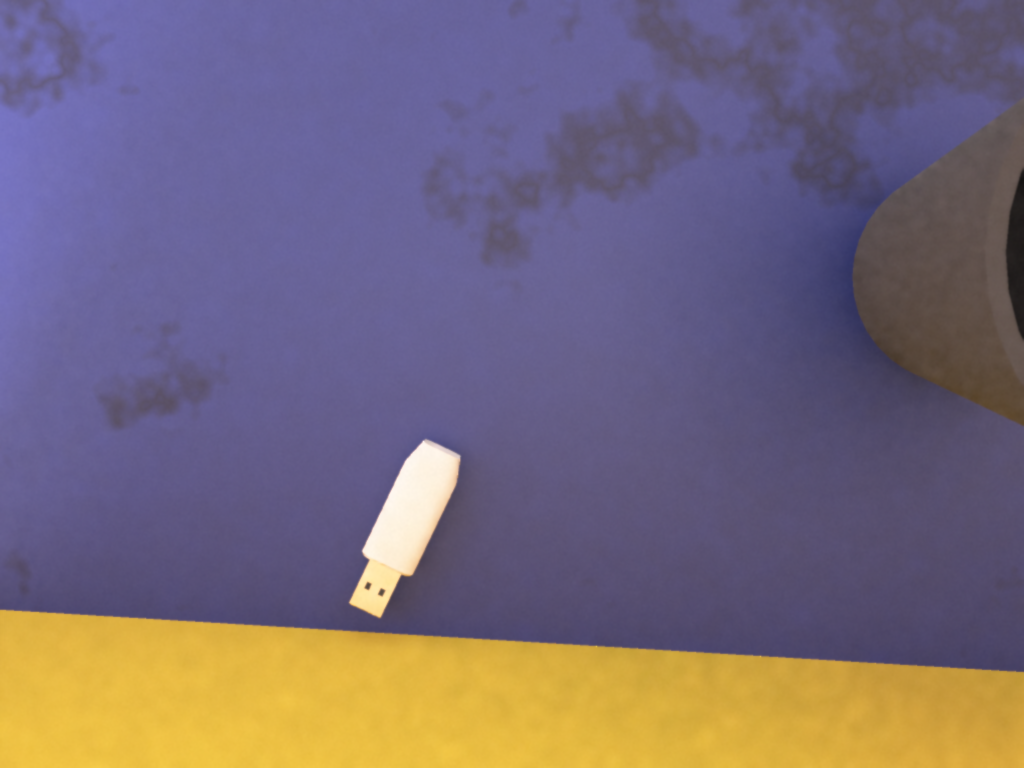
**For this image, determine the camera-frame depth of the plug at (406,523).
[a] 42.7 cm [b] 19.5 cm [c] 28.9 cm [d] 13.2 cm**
c

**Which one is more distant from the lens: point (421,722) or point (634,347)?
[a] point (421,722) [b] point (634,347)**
b

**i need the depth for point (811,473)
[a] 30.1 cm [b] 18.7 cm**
a

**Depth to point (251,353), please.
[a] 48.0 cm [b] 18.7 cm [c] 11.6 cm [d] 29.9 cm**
d

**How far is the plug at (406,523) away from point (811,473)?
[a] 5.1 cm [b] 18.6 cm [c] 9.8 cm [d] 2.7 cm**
c

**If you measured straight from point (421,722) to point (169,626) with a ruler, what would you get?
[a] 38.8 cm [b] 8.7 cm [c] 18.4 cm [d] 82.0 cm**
b

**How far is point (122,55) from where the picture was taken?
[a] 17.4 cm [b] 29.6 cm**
b

